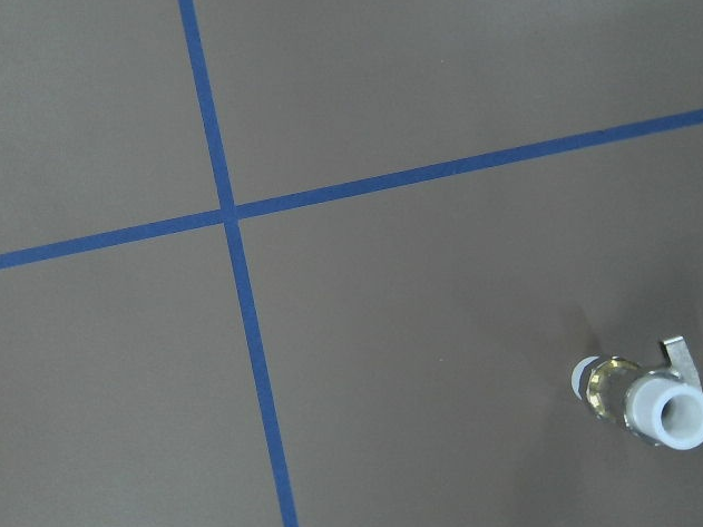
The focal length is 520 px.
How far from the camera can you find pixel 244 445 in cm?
35.6

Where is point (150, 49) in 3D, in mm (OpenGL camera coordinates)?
(-139, 149, -360)

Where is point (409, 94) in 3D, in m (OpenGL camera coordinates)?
(0.041, 0.119, -0.362)

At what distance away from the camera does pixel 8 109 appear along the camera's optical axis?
0.357 m

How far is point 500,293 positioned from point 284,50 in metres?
0.227

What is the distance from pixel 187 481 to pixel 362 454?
12.2 cm

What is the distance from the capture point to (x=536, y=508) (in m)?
0.359

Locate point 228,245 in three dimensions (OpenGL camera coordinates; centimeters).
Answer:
(-8.5, 1.2, -35.8)

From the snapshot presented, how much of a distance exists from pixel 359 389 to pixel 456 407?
0.225 ft

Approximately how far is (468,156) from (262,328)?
0.614 ft

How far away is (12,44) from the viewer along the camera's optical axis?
14.09 inches

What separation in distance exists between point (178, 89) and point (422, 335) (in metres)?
0.241

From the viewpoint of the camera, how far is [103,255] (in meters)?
0.356

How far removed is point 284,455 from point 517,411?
0.539 ft

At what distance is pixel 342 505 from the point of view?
356 millimetres

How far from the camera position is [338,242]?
36.0cm

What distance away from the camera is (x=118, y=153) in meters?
0.358

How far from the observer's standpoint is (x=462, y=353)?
1.181ft
